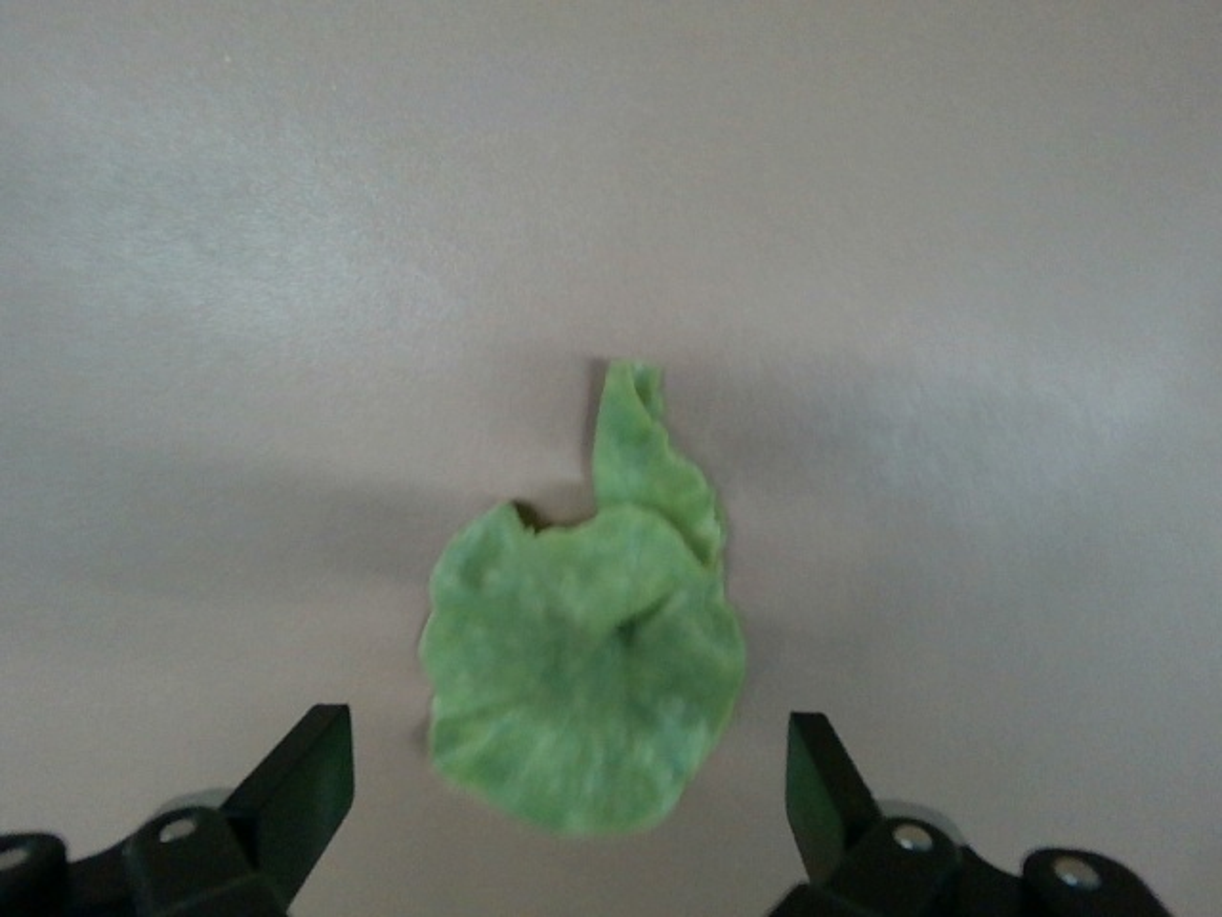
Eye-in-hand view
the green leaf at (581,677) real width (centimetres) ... 10.2
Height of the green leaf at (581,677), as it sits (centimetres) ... 2.0
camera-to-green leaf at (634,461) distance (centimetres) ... 22.1
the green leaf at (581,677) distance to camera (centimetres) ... 23.9
